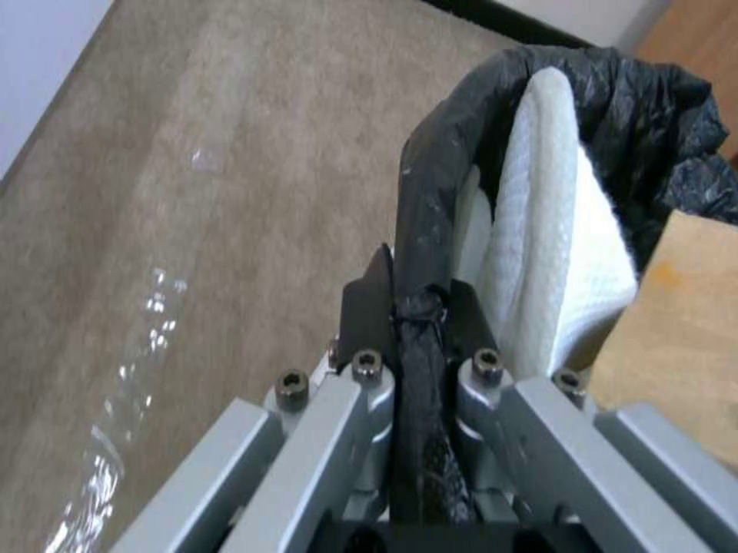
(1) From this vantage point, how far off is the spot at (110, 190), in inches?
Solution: 20.8 in
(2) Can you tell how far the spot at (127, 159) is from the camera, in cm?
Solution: 55.2 cm
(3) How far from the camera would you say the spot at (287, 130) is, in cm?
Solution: 64.8 cm
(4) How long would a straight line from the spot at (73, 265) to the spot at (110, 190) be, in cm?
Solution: 9.4 cm
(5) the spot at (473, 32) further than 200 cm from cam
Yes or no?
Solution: No
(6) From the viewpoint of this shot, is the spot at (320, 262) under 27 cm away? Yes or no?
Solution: No
